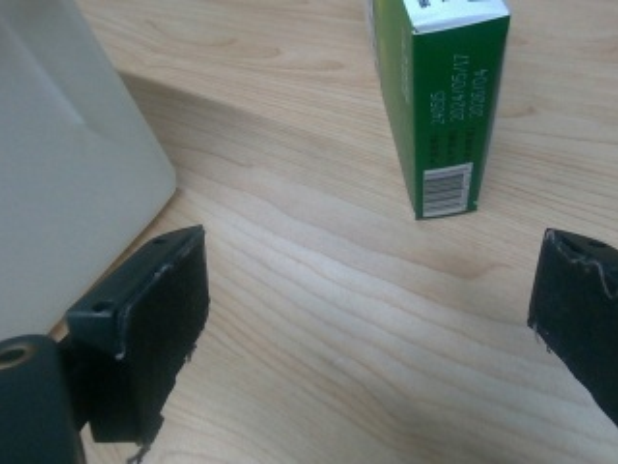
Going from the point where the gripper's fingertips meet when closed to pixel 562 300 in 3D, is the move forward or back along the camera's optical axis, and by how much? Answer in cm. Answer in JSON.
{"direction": "back", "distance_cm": 2.9}

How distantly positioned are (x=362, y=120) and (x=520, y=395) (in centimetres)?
15.7

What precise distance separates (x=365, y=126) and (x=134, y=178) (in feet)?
0.40

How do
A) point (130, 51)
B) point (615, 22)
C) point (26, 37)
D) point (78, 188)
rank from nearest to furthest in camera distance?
point (26, 37)
point (78, 188)
point (615, 22)
point (130, 51)

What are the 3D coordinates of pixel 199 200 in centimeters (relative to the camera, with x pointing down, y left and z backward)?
(-1.7, 5.7, -22.4)

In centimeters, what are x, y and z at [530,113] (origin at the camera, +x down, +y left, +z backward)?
(-6.3, -11.6, -21.5)

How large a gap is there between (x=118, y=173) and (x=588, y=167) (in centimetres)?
21.4

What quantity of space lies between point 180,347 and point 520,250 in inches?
5.76

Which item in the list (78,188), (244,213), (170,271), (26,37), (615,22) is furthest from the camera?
(615,22)

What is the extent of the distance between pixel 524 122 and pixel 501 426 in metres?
0.15

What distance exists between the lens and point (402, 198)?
20.0 cm

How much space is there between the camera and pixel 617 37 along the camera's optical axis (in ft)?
0.77

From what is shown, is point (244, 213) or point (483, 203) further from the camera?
point (244, 213)

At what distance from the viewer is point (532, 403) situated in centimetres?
14.0

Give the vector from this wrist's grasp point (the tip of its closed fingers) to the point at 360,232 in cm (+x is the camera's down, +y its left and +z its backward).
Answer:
(-0.6, -1.0, -8.1)

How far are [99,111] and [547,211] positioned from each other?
19.3 centimetres

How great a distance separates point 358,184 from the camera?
20.9 cm

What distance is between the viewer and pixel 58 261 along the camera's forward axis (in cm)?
17.9

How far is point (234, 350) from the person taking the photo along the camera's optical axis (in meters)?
0.17

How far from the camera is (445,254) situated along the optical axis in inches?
7.02

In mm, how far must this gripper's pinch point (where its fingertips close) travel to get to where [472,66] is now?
69

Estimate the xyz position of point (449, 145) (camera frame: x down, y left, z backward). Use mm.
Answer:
(-32, -52, -152)

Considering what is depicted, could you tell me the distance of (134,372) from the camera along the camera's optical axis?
0.07m

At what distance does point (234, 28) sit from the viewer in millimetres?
318

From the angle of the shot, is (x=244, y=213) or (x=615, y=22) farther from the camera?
(x=615, y=22)

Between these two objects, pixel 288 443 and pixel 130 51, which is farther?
pixel 130 51

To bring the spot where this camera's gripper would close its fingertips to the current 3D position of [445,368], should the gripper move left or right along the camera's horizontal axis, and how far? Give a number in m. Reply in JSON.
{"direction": "right", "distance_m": 0.036}
